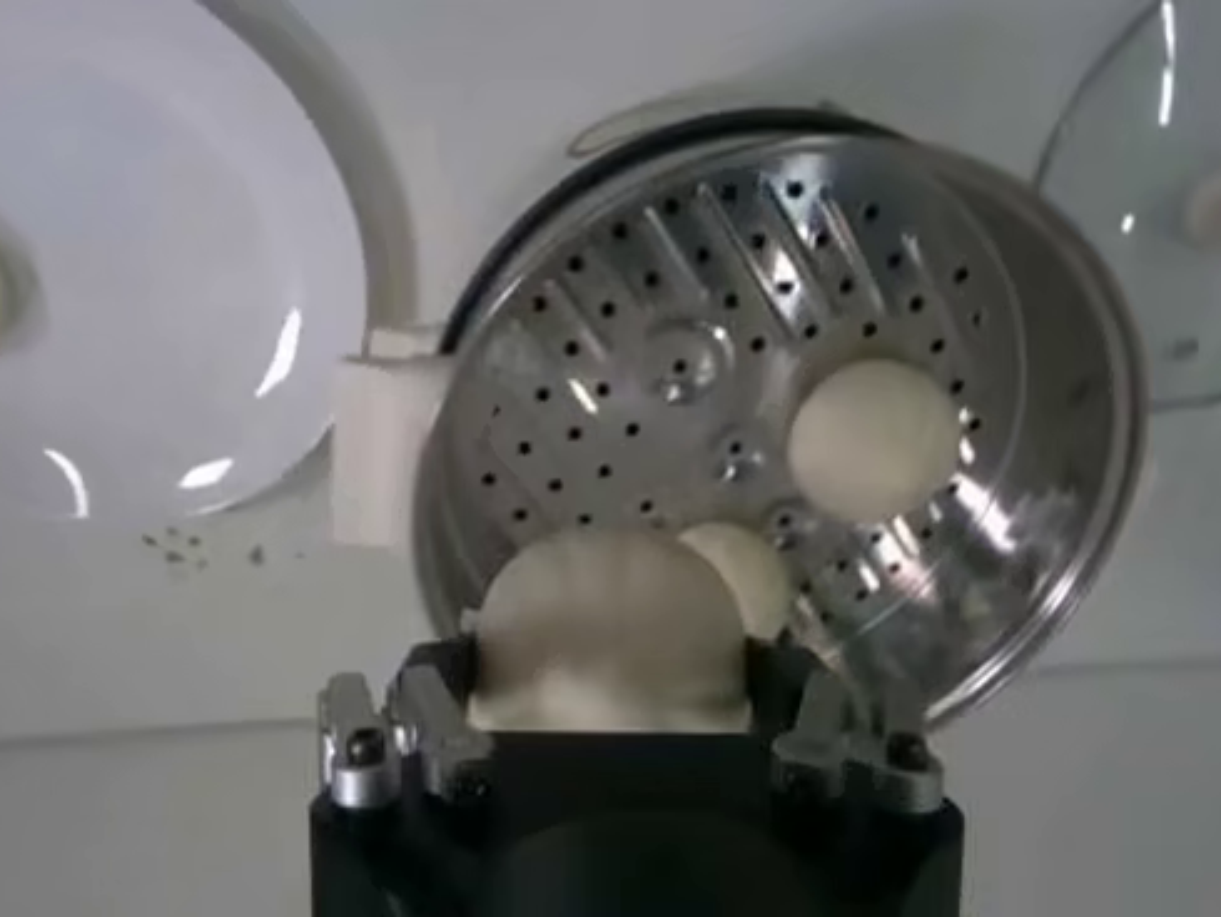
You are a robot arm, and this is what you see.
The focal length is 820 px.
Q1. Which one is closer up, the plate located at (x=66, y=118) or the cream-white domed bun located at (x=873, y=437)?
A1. Looks like the cream-white domed bun.

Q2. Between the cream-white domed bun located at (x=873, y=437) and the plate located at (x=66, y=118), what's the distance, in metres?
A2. About 0.439 metres, straight-line.

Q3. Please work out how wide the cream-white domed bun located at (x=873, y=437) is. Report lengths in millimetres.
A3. Maybe 75 millimetres.

